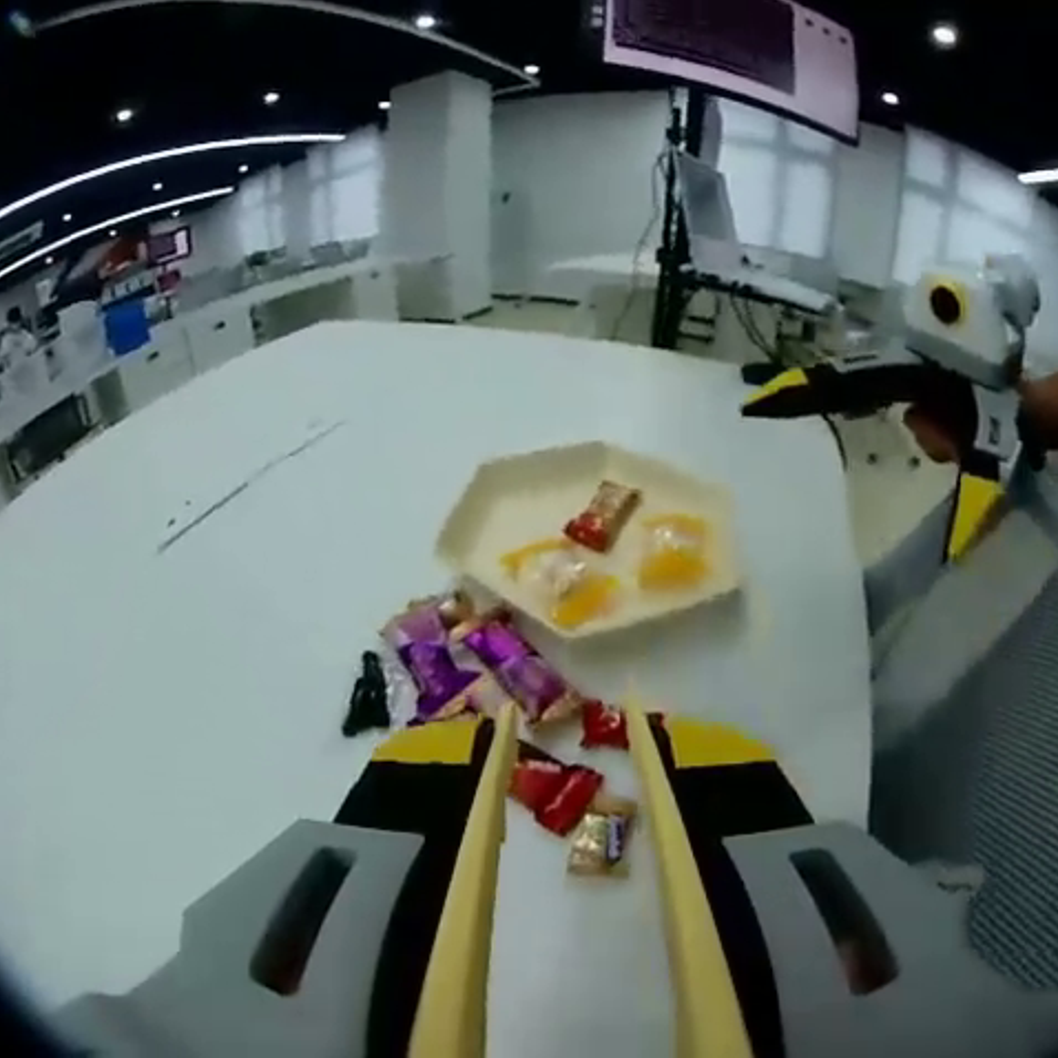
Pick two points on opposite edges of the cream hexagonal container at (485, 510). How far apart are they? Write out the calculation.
Real size ≈ 20.6 cm
Edges: (449, 561), (731, 518)
Apparent size = √((731 - 449)² + (561 - 518)²) = 285 px
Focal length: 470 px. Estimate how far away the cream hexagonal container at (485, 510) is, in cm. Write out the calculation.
Depth = focal length × real size / apparent size = 470 × 20.6 / 285 = 34.0 cm
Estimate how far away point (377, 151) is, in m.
3.422
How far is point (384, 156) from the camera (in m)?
3.430
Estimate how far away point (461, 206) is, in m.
3.534
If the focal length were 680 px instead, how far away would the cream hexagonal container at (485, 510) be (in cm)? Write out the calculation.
Depth = focal length × real size / apparent size = 680 × 20.6 / 285 = 49.2 cm
